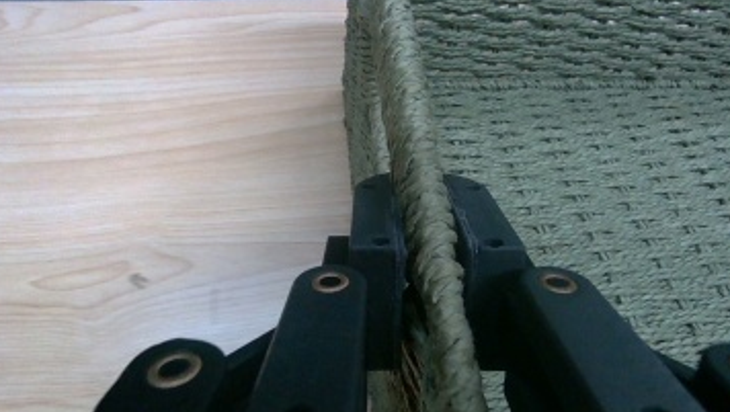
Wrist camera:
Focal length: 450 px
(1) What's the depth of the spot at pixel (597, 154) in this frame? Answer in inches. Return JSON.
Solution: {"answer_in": 8.7}
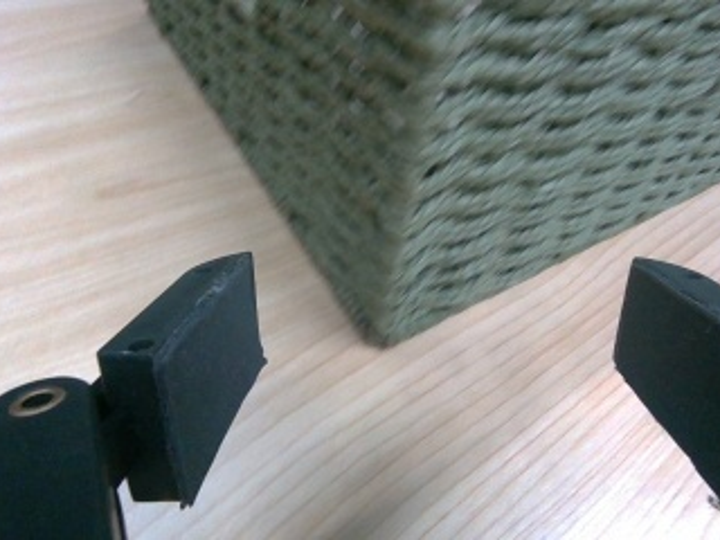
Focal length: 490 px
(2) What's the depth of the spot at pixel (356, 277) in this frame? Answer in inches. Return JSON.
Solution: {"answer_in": 6.2}
